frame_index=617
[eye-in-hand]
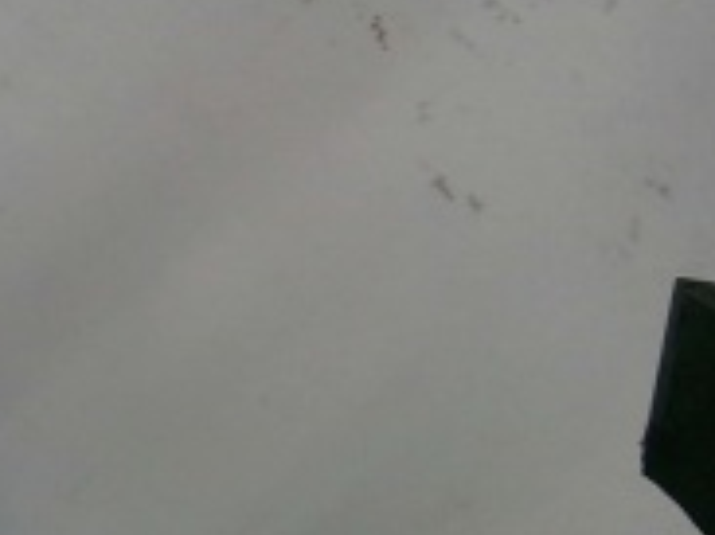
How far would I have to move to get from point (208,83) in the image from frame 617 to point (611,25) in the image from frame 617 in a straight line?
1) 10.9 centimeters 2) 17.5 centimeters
1

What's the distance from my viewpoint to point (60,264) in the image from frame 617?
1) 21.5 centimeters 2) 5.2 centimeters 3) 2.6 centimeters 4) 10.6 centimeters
1

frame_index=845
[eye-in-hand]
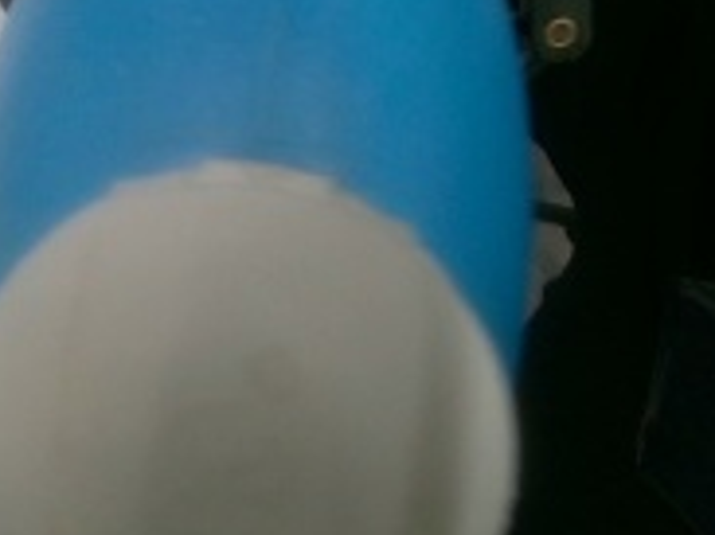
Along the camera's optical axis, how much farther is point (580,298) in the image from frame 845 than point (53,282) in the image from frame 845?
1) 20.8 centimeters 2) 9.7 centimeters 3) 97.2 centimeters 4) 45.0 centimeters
4

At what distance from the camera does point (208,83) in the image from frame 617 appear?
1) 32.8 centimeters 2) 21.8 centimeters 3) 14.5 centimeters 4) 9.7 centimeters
2

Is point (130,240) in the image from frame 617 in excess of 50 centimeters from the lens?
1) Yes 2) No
2

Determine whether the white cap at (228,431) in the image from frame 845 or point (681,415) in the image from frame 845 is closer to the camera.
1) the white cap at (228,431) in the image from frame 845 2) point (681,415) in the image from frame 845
1

